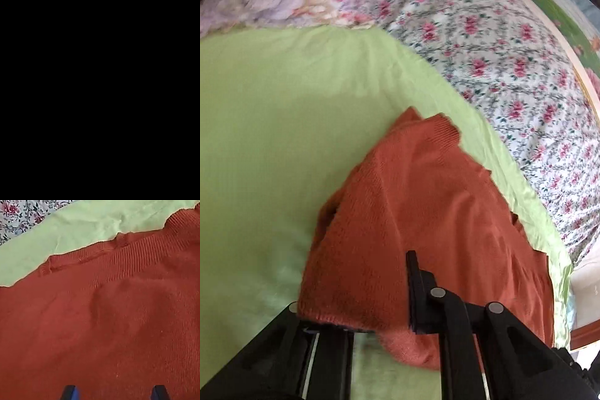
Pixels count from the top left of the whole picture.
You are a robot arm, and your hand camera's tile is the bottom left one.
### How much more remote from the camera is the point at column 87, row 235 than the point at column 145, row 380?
10.3 inches

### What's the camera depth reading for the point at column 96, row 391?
7.4 inches

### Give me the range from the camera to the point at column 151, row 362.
6.9 inches

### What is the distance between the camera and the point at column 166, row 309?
8.1 inches

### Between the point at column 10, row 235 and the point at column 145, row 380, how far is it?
23.5 inches

